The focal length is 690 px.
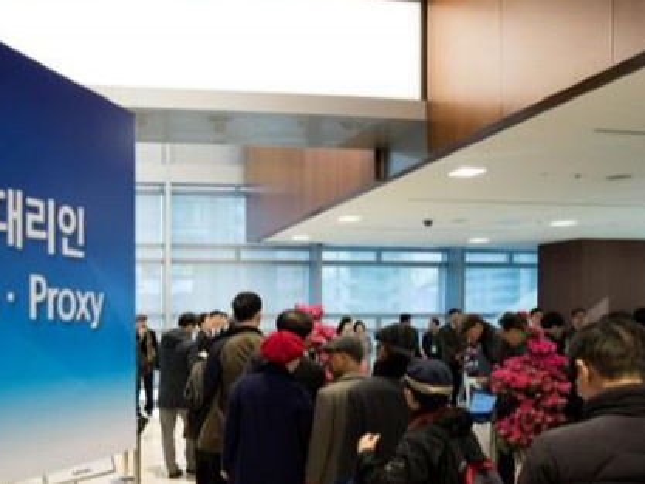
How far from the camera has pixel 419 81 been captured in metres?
5.36

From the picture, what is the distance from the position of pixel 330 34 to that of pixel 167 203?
30.8 feet

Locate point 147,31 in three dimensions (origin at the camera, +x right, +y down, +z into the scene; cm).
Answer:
(-109, -128, 434)

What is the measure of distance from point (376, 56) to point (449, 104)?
0.64 meters

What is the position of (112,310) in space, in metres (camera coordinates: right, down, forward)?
(-0.42, 0.13, 1.34)

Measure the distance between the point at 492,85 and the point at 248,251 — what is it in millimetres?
10395

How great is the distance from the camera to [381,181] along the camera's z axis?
6521mm

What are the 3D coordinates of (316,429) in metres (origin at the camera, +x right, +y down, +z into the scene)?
(-0.04, 0.97, 3.54)

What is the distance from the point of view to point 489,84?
15.3 feet

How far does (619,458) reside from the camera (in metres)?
1.76

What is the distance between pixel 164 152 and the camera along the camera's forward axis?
13.5 metres

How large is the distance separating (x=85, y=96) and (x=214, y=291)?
1312 cm

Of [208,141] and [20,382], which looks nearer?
[20,382]

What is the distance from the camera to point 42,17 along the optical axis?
4.08m

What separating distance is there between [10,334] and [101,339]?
0.86 feet

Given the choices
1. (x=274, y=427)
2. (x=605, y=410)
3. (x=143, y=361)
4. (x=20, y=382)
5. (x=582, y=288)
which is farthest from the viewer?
(x=582, y=288)

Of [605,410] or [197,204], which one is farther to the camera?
[197,204]

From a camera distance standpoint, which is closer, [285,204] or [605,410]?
[605,410]

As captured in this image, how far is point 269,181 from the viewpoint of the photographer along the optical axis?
11835mm

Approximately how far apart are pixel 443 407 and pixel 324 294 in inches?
493

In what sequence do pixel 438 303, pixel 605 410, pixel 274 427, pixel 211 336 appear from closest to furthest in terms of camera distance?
pixel 605 410 < pixel 274 427 < pixel 211 336 < pixel 438 303

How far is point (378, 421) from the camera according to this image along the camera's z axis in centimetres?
338

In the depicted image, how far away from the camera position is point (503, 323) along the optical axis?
6.09 m
